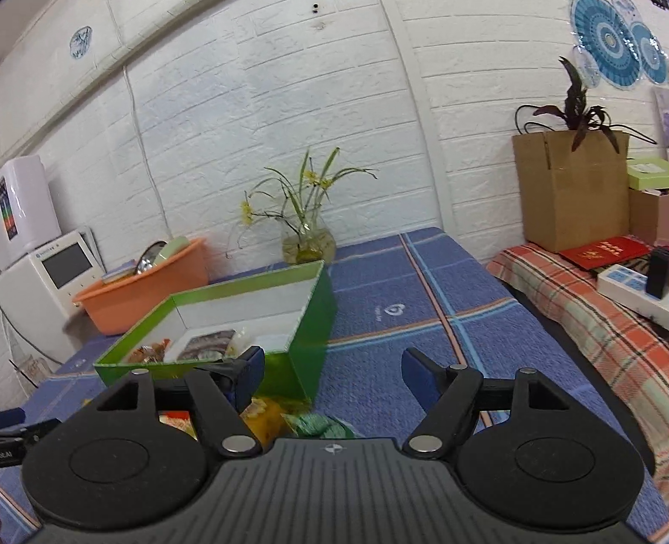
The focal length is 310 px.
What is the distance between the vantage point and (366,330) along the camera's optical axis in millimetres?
372

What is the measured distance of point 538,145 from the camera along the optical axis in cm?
50.6

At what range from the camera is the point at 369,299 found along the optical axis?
1.462ft

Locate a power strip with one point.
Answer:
[632, 290]

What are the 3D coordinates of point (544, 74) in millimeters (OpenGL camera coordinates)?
(512, 483, -537)

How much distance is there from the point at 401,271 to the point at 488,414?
1.109 feet

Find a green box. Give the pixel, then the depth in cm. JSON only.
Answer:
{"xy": [309, 332], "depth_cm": 30.8}

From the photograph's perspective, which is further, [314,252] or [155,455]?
[314,252]

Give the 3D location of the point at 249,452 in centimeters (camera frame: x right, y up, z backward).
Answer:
(-1.7, -3.5, -5.3)

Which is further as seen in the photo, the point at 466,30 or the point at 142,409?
the point at 466,30

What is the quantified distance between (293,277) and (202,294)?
0.520ft

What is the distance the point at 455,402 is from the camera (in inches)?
2.80

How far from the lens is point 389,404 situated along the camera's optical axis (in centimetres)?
25.0

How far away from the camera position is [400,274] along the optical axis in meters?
0.495

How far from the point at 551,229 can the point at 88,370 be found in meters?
0.959

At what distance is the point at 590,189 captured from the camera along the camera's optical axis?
486mm

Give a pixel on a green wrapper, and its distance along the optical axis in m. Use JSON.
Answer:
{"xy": [320, 425], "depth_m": 0.191}

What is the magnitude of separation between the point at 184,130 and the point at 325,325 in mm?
606

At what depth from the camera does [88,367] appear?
18.25 inches

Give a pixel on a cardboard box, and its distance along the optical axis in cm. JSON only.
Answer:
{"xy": [567, 196], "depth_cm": 50.0}

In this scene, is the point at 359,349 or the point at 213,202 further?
the point at 213,202

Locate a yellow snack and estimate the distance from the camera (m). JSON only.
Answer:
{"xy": [265, 416], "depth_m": 0.207}
